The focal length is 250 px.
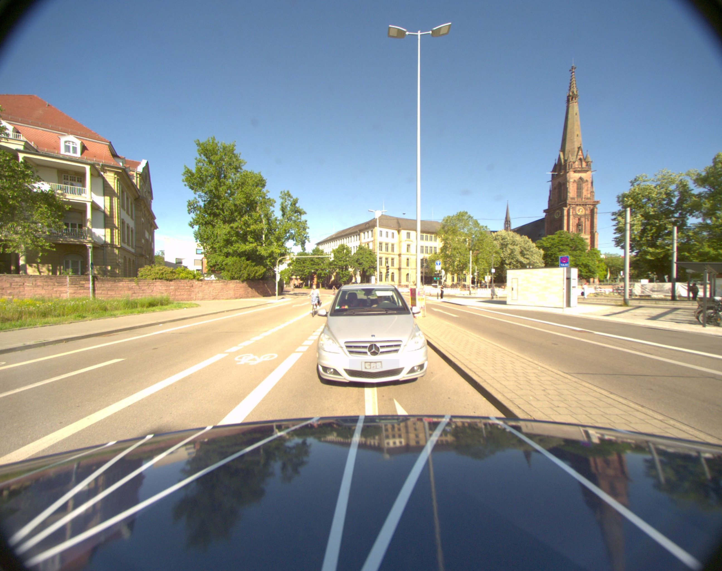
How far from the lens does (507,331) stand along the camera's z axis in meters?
9.08

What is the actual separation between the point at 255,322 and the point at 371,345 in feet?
33.6

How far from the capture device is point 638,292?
3220 cm

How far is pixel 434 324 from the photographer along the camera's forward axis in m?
9.80

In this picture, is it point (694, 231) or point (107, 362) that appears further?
point (694, 231)

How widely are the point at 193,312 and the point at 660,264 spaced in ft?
222

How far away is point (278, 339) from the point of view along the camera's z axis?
836 cm

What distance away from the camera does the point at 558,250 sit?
7809cm

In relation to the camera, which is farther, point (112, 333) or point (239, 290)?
point (239, 290)

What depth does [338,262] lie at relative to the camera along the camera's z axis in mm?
77035

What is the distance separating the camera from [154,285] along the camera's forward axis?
2306cm

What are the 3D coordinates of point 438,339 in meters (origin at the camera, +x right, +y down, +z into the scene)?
(2.11, 1.43, 7.07)

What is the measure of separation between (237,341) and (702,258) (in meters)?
60.5

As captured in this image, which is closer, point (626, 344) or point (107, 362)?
point (107, 362)

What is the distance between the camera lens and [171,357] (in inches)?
254

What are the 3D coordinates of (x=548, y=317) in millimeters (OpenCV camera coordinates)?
(9768, 1523, 13324)

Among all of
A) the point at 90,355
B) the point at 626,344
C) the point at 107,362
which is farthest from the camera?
the point at 626,344

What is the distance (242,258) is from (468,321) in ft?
92.9

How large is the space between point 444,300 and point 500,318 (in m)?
14.1

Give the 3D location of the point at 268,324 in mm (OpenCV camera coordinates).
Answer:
(-4312, 1670, 11609)

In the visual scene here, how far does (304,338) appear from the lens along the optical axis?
8417 millimetres

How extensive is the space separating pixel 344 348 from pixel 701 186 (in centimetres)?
6466

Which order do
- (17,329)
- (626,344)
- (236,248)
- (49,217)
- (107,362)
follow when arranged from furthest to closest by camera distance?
(236,248) > (49,217) > (17,329) > (626,344) > (107,362)
